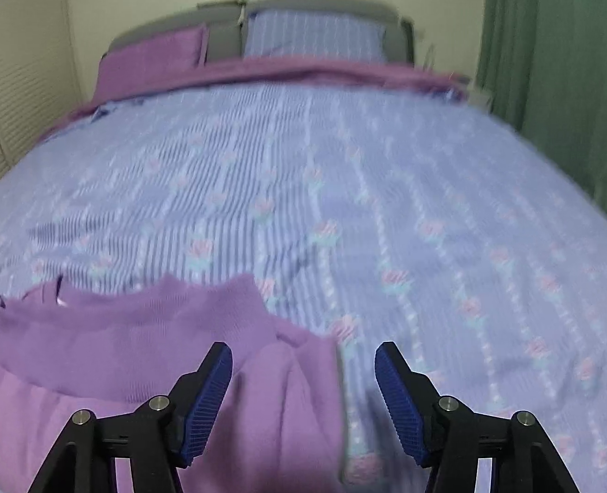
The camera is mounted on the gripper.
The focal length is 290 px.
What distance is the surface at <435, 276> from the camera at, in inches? 7.8 inches
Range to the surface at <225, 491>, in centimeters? 8.8 centimeters
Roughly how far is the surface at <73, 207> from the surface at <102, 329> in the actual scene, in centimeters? 21.3 centimeters
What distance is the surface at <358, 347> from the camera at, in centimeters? 16.1 centimeters
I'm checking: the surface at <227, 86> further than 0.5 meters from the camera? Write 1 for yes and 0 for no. 1
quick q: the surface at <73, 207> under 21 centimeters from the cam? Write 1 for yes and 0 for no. 0
